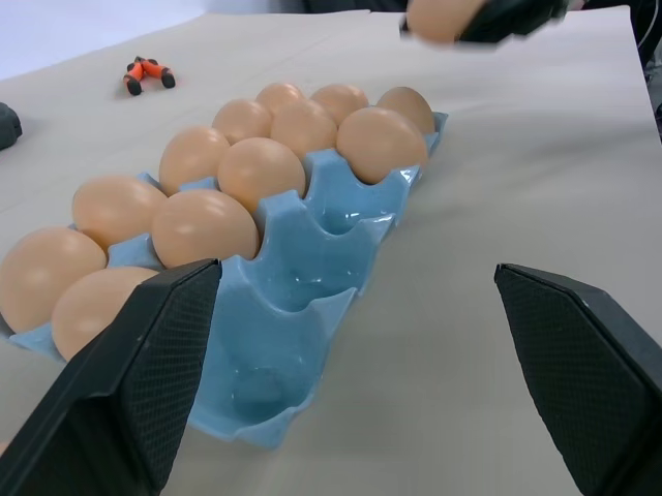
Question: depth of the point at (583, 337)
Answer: 68 mm from the camera.

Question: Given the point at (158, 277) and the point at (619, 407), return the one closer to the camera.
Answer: Closer: the point at (619, 407)

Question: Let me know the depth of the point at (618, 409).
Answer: That's 62 mm.

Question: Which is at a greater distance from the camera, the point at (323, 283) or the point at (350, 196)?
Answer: The point at (350, 196) is the farther one.

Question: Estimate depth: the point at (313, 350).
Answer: I'd estimate 138 mm.

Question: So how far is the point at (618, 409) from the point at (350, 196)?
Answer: It comes to 165 mm.

